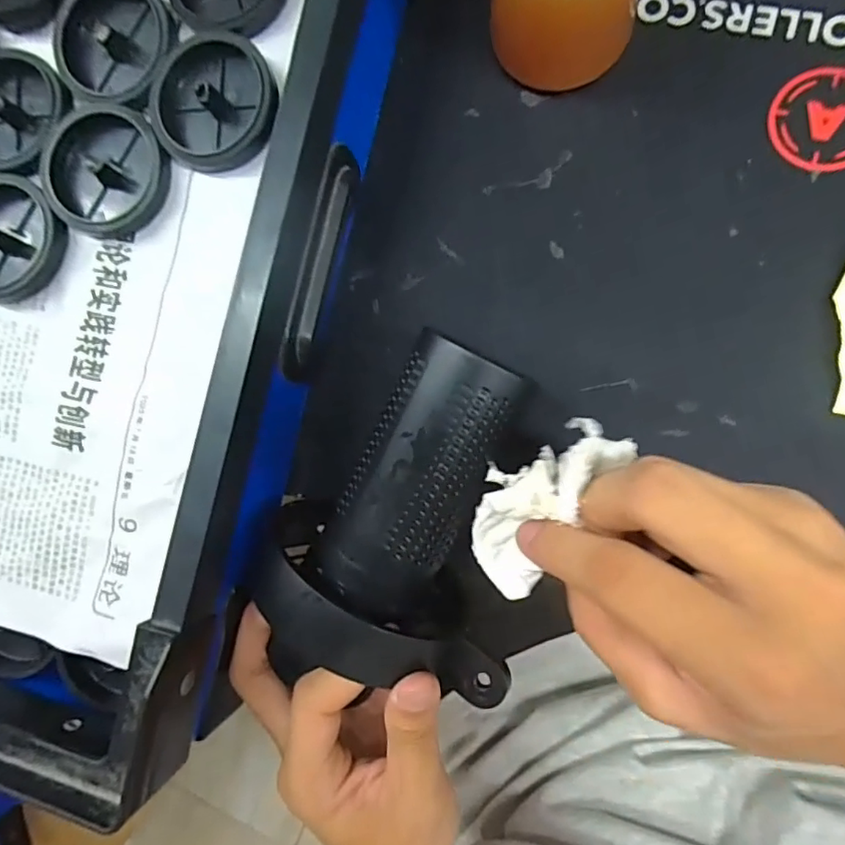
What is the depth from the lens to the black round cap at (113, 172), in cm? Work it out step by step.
Opposite edges: (106, 104), (106, 239)
True span across the line of sight ≈ 5.7 cm
Span in pixels = 239 - 104 = 135 px
Focal length ≈ 570 px
Depth = focal length * true span / span in pixels = 570 * 5.7 / 135 = 24.1 cm
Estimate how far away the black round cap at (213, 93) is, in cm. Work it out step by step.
Opposite edges: (213, 32), (213, 173)
True span across the line of sight ≈ 5.9 cm
Span in pixels = 173 - 32 = 141 px
Depth = focal length * true span / span in pixels = 570 * 5.9 / 141 = 23.9 cm
